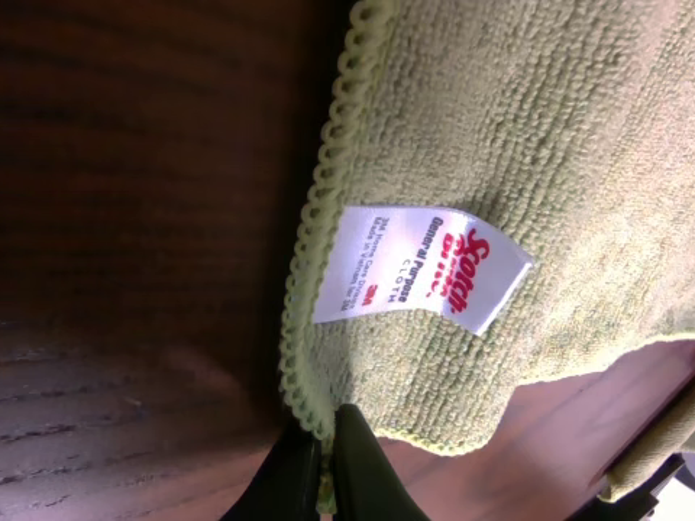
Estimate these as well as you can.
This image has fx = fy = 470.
Quick one: depth of the white label at (419,268)?
A: 1.5 cm B: 2.7 cm C: 4.9 cm D: 8.8 cm
Answer:
D: 8.8 cm
How big is the depth gap between the surface at (497,362) and the surface at (464,102)?
A: 6.4 cm B: 3.9 cm
Answer:
B: 3.9 cm
Please compute the straight-line distance between the surface at (133,307) and the white label at (419,268).
A: 10.8 cm B: 1.1 cm C: 5.0 cm D: 2.3 cm
Answer:
C: 5.0 cm
